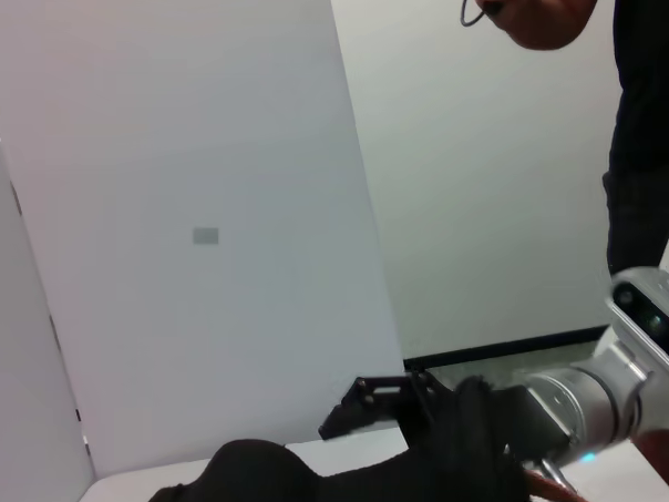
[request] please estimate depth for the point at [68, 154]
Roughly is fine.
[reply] Maybe 78 cm.
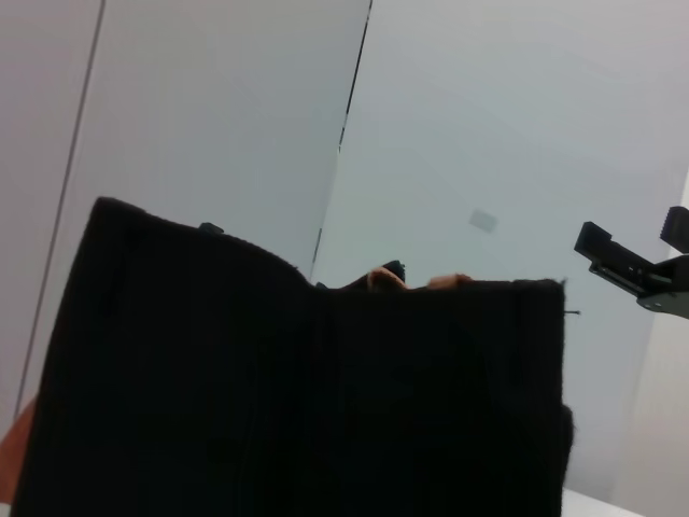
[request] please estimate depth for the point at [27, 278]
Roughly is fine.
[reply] Maybe 48 cm.
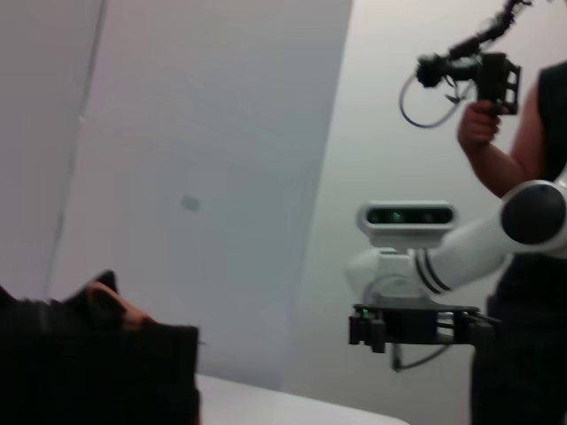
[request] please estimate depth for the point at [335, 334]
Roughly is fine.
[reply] Maybe 281 cm.
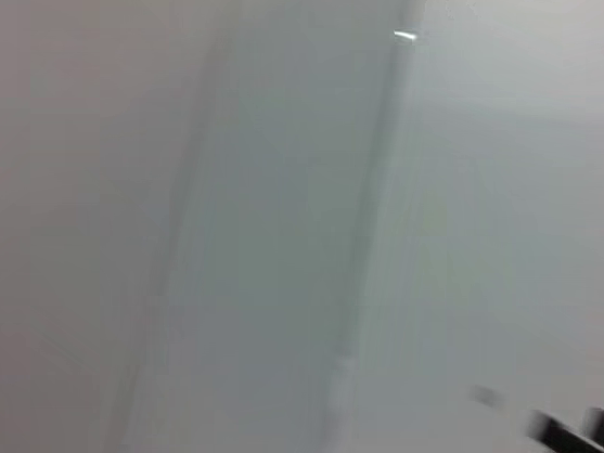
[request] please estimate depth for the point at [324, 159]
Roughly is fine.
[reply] Maybe 81 cm.
